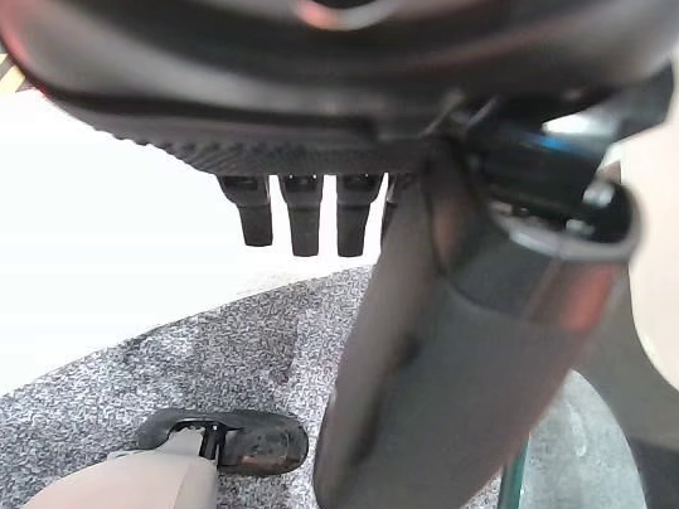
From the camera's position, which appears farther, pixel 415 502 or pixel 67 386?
pixel 67 386

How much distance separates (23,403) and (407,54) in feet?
1.72

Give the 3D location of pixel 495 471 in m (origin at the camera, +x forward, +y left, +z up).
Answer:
(0.064, -0.027, -0.037)

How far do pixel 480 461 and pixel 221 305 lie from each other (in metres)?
0.45

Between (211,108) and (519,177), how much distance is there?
0.141 ft

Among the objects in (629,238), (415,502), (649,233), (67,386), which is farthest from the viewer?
(67,386)

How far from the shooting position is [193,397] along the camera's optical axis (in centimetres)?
43.6

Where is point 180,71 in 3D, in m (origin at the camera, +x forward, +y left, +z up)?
(0.050, 0.021, 0.024)

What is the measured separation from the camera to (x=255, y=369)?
46.1 cm

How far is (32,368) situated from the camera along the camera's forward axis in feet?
1.34

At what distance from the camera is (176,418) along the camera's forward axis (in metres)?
0.40

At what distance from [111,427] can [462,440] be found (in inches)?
18.43

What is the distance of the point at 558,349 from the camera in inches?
1.96

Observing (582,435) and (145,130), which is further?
(582,435)

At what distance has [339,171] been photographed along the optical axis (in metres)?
0.07

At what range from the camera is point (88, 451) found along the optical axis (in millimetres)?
395

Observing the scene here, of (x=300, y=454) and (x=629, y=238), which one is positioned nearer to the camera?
(x=629, y=238)

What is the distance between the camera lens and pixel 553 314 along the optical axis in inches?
1.87

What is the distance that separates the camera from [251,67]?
0.162 feet

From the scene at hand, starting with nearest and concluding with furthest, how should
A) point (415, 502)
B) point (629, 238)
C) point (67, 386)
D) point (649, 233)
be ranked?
point (629, 238), point (415, 502), point (649, 233), point (67, 386)

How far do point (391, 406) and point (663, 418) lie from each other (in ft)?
0.63

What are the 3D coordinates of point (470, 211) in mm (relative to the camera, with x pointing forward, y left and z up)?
(48, -16, 5)

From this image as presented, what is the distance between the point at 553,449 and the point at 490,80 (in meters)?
0.62
